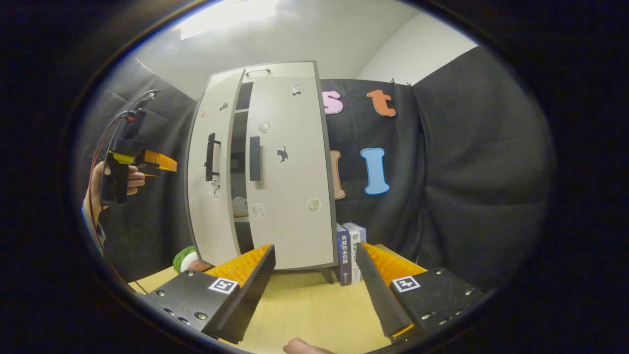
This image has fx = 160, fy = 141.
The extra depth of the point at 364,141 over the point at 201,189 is 52.8 cm.
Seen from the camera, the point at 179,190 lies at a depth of 78.0 cm.
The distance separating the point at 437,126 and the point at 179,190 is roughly 186.5 cm.
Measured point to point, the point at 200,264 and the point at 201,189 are 40.1 cm apart.
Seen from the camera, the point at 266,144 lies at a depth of 49.6 cm.
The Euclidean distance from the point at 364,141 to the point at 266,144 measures 66.8 cm.
